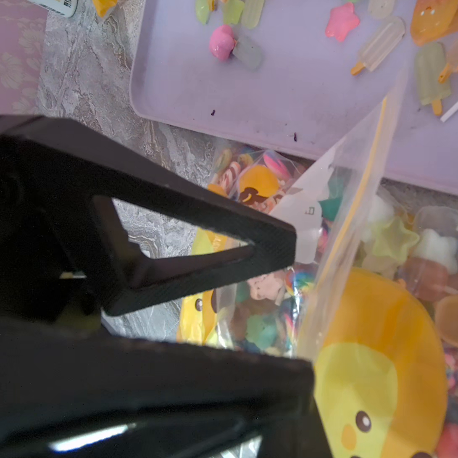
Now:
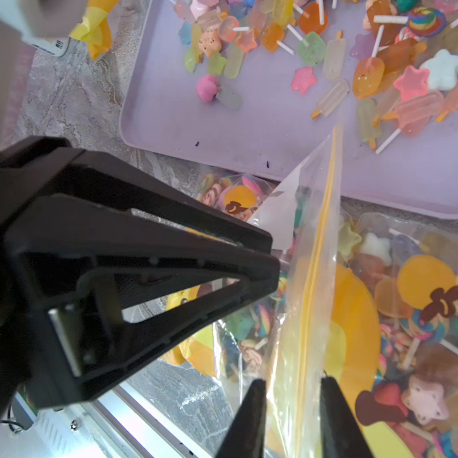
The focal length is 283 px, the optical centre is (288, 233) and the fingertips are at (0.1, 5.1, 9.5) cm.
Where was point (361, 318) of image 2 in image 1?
[420, 352]
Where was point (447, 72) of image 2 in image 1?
out of view
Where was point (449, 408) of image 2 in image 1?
out of view
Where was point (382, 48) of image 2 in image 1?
out of view
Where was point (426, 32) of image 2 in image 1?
out of view
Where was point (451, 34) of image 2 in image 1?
out of view
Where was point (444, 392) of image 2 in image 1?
out of view
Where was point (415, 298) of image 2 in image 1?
out of view
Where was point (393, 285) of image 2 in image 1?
out of view
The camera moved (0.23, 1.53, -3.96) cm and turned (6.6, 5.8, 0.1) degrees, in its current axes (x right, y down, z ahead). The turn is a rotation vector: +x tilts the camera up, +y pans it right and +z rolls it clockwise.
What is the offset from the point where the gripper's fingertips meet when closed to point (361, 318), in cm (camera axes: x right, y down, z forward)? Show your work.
In image 1: (420, 352)
Lens distortion: small
Corrected for the turn = (420, 352) rotated by (-6.6, -5.8, -0.1) degrees = (393, 386)
Parallax in y = 386 − 318 = 68 px
Pixels from centre = 386 − 233 = 153 px
Depth = (focal length × move down − pixels from centre × move ahead) ÷ parallax = (283 × 1.53 − 153 × (-3.96)) ÷ 68 = (432.99 − (-605.88)) ÷ 68 = 1038.87 ÷ 68 = 15.3 cm
Right of the camera ≈ 3.9 cm
Down from the camera ≈ 4.3 cm
From the fingertips = (right, down, depth) − fingertips = (3.9, 4.3, 15.3) − (0.1, 5.1, 9.5) = (3.8, -0.8, 5.8) cm
Would closing now pinch that exact spot? no
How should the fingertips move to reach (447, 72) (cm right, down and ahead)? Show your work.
In image 1: out of view, so can't triangulate
Depth by eye ≈ 17.1 cm
Right of the camera ≈ 9.6 cm
Down from the camera ≈ -9.0 cm
From the fingertips = (right, down, depth) − fingertips = (9.6, -9.0, 17.1) − (0.1, 5.1, 9.5) = (9.5, -14.1, 7.6) cm
Would closing now pinch that exact spot? no
